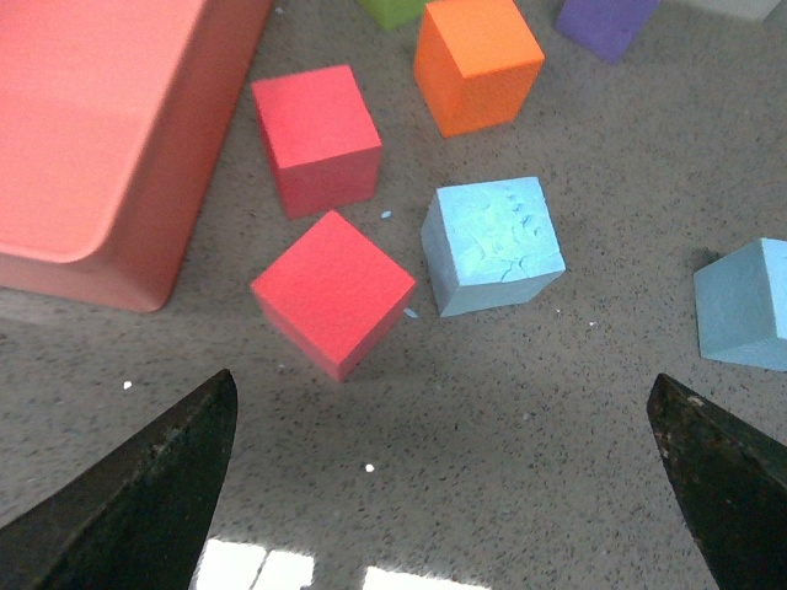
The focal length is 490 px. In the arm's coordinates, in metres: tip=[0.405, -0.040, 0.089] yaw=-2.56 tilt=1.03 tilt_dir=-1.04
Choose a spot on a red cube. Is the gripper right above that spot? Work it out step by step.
Red cube: pixel (321, 140)
Where the gripper would land: (367, 507)
Error right in the image ≈ -0.040 m
Error up in the image ≈ 0.178 m
Image right, in the arm's axes = (cos(yaw), sin(yaw)) = (cos(-2.56), sin(-2.56)) = (-0.836, -0.549)
Image up, in the arm's axes = (-sin(yaw), cos(yaw)) = (0.549, -0.836)
Move = error right * image right + error up * image up = -0.040 * (-0.836, -0.549) + 0.178 * (0.549, -0.836) = (0.131, -0.127) m
New position = tip + move = (0.405, -0.040) + (0.131, -0.127) = (0.536, -0.167) m
Distance to move = sqrt(0.131^2 + (-0.127)^2) = 0.182 m
Lined up (within 0.02 m)? 0.182 >= 0.02, so no
